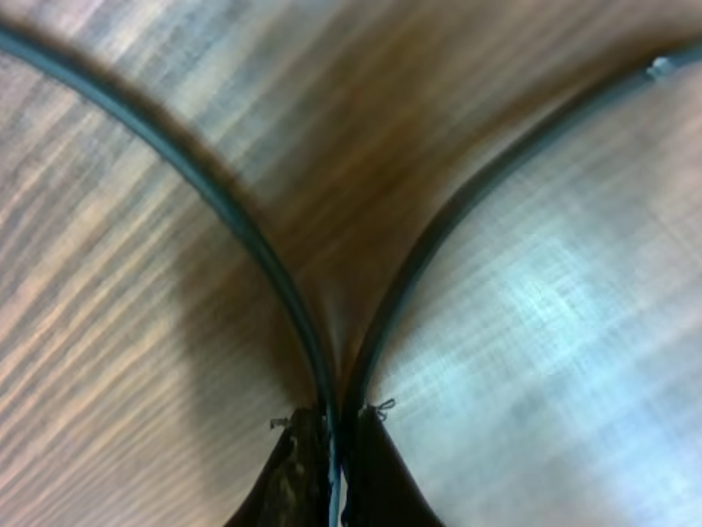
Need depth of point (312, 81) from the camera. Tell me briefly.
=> About 0.074 meters from the camera.
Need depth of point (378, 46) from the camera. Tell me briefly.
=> About 0.072 meters from the camera.
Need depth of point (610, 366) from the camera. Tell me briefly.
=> About 0.096 meters from the camera.
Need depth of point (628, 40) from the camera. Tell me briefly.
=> About 0.070 meters from the camera.
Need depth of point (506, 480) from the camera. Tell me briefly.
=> About 0.110 meters from the camera.
